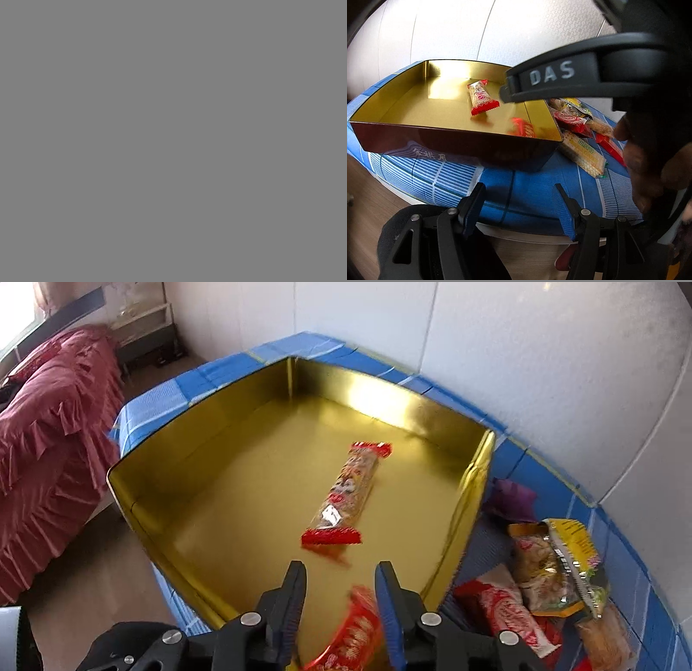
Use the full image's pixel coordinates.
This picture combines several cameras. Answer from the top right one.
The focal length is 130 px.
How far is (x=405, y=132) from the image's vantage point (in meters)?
0.085

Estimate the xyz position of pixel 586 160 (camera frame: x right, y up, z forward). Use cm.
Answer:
(10.1, -1.6, 17.6)

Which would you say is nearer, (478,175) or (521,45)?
(478,175)

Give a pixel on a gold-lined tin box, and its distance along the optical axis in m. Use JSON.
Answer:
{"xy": [411, 103], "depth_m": 0.174}

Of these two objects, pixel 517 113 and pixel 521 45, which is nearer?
pixel 517 113

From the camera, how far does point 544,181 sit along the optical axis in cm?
15.2

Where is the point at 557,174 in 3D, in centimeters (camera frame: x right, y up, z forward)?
(5.2, -3.2, 16.5)

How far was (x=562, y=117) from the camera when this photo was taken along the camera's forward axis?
227mm

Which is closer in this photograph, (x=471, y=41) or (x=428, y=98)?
(x=428, y=98)

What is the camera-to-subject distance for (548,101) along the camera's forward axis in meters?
0.276

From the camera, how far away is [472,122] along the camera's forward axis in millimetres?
185

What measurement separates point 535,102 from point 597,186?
0.170 meters

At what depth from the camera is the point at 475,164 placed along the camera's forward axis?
13.3cm

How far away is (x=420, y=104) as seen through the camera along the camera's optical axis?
179mm

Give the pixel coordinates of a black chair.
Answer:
[418, 237]

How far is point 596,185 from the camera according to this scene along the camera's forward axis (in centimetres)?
17.2

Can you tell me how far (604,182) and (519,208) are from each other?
0.154m

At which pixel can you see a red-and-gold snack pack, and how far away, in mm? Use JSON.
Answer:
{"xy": [522, 128], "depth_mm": 170}

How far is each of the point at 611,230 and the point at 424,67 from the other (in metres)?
0.435

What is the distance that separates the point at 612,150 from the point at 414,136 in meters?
0.348
